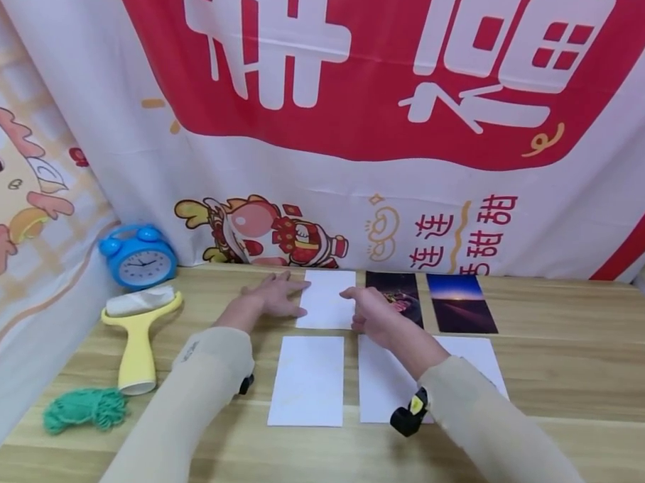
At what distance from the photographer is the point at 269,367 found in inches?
21.18

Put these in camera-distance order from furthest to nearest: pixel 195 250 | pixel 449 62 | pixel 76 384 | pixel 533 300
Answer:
1. pixel 195 250
2. pixel 533 300
3. pixel 76 384
4. pixel 449 62

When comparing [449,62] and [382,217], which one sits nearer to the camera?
[449,62]

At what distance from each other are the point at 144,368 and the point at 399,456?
0.376m

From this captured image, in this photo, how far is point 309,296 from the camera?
65.3 centimetres

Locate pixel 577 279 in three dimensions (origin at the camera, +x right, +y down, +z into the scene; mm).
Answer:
(525, 88, 666)

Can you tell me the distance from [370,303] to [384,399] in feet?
0.550

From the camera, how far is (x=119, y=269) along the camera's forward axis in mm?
640

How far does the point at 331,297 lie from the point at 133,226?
38.5 centimetres

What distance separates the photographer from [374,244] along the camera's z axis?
2.137 feet

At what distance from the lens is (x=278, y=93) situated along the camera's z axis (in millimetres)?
463

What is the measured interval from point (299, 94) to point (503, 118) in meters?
0.292

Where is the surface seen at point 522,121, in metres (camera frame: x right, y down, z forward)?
(0.290, -0.193, 0.476)

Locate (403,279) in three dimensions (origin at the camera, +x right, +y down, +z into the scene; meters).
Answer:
(0.164, 0.087, 0.679)

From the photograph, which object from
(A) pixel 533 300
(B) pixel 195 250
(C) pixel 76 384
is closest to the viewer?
(C) pixel 76 384

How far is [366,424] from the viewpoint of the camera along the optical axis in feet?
1.492

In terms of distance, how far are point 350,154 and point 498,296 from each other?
418mm

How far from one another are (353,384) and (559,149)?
50.8 centimetres

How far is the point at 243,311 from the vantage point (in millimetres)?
488

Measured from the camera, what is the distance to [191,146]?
0.571 m

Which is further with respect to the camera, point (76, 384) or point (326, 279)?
point (326, 279)

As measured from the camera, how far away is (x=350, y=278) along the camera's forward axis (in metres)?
0.693

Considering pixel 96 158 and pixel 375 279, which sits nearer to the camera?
pixel 96 158
